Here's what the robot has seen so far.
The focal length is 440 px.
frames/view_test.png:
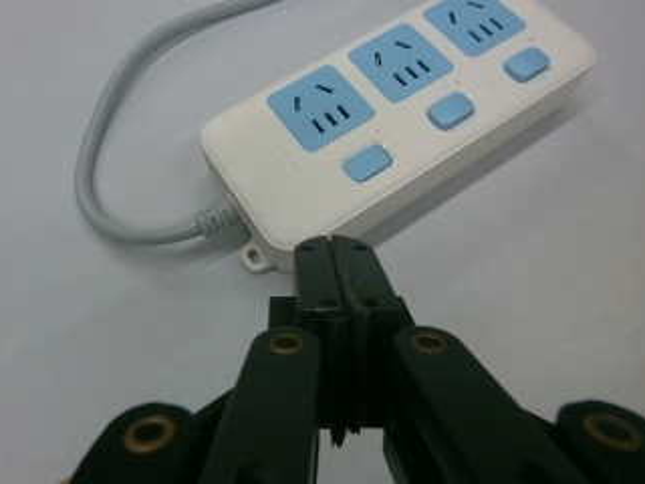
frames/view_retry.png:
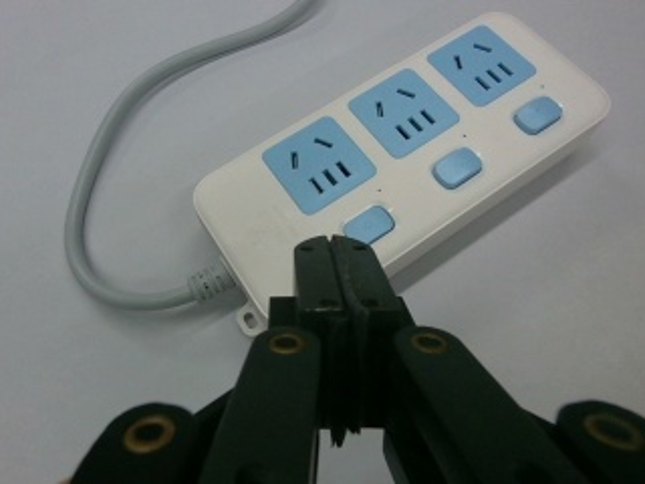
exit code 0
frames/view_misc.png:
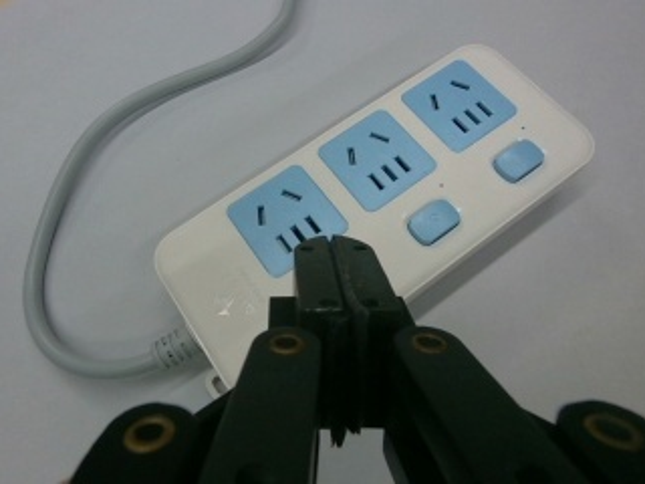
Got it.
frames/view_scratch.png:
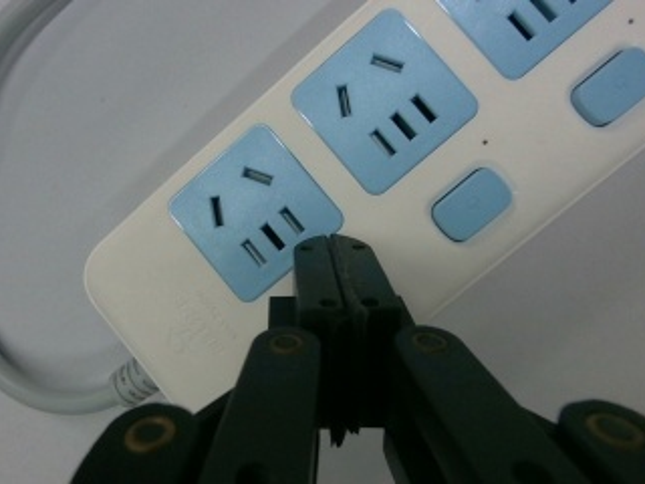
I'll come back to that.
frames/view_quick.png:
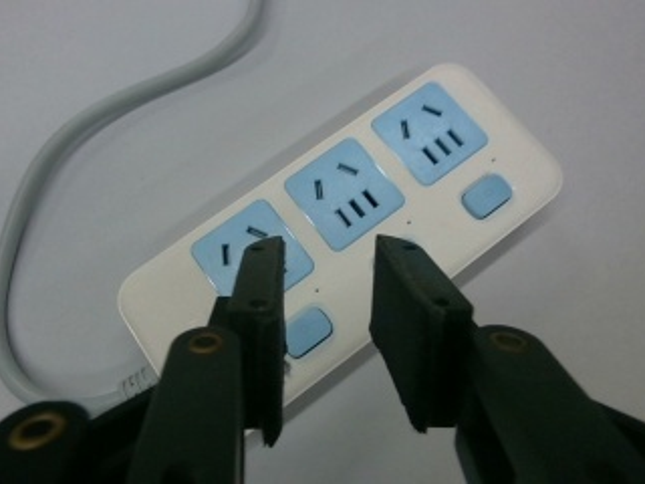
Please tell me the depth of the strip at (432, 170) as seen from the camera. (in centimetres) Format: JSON {"estimate_cm": 16.9}
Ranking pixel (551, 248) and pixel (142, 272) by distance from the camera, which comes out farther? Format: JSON {"estimate": "pixel (551, 248)"}
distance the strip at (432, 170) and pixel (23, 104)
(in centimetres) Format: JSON {"estimate_cm": 19.6}
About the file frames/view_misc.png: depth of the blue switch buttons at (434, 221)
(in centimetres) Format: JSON {"estimate_cm": 15.9}
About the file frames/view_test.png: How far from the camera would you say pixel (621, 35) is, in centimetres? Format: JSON {"estimate_cm": 24.2}
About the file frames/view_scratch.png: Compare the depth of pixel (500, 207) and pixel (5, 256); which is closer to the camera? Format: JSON {"estimate": "pixel (500, 207)"}
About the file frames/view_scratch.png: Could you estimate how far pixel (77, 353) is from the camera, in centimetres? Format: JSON {"estimate_cm": 14.4}
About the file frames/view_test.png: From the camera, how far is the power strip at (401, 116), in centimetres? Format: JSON {"estimate_cm": 18.0}
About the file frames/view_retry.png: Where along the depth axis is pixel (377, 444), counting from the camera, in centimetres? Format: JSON {"estimate_cm": 16.3}
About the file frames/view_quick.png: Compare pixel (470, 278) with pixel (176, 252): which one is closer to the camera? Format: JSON {"estimate": "pixel (176, 252)"}
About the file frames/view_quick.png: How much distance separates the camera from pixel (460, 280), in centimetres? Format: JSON {"estimate_cm": 19.0}
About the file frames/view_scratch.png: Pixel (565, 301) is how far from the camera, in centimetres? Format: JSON {"estimate_cm": 13.7}
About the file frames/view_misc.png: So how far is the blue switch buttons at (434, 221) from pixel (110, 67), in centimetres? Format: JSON {"estimate_cm": 18.9}
